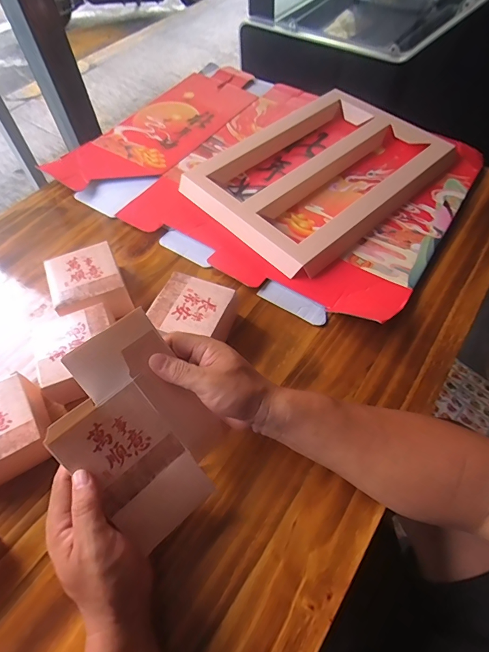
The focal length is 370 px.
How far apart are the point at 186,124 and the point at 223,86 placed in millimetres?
171

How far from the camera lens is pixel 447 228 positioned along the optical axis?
56.7cm

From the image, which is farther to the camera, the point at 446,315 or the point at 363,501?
the point at 446,315

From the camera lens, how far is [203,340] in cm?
36.5

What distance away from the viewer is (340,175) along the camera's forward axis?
0.629m

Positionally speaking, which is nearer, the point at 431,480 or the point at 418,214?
the point at 431,480

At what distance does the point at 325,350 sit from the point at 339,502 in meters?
0.175

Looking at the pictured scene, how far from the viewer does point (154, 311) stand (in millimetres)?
436

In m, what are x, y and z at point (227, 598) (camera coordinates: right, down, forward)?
(-0.015, 0.249, 0.334)

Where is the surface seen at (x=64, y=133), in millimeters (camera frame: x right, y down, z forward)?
(-503, -536, 1039)

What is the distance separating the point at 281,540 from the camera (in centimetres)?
35.8

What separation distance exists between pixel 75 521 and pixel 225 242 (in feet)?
1.315

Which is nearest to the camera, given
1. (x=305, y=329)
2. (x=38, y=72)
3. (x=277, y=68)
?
(x=305, y=329)

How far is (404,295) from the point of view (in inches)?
19.46

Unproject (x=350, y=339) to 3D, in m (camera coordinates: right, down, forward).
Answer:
(0.136, 0.017, 0.472)

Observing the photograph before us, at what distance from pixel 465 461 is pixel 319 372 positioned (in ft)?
0.575

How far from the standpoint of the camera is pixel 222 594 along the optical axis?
0.336 meters

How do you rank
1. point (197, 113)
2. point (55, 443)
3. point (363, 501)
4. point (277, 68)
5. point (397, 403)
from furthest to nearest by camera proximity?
point (277, 68), point (197, 113), point (397, 403), point (363, 501), point (55, 443)

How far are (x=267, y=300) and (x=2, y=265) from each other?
1.336 feet

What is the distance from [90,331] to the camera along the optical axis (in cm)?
42.6

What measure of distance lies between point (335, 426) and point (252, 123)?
2.094ft

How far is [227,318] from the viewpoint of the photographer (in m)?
0.490

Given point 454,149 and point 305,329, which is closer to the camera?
point 305,329
